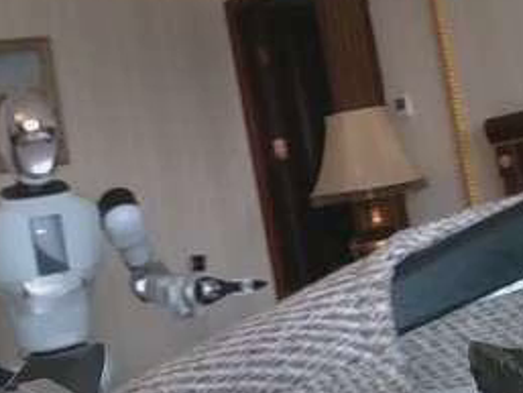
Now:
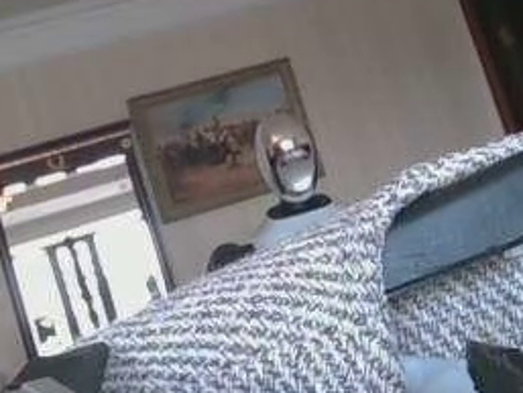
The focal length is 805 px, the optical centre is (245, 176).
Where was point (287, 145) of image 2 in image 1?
[31, 126]
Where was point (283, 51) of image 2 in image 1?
[45, 31]
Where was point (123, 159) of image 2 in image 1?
out of view
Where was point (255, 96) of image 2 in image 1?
[7, 71]
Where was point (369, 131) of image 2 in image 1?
[120, 125]
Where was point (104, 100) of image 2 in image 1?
out of view
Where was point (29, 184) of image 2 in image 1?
out of view
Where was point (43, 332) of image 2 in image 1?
out of view
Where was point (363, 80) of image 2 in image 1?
[122, 74]
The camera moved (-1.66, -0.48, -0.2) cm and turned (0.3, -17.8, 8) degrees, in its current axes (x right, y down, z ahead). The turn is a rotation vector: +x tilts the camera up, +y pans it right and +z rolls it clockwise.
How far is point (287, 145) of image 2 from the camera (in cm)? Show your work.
Match in image 1: (31, 126)
Lens distortion: small
Without the rotation = (31, 126) rotated by (-0.3, 17.8, -8) degrees = (281, 144)
Parallax in x = 281 − 287 = -6 px, too small to triangulate
Estimated depth ≈ 193.1 cm
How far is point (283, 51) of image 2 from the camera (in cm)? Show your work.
Match in image 1: (45, 31)
Lens distortion: small
Without the rotation = (45, 31) rotated by (-0.3, 17.8, -8) degrees = (281, 51)
Parallax in x = 281 − 283 = -2 px, too small to triangulate
Estimated depth ≈ 395.2 cm
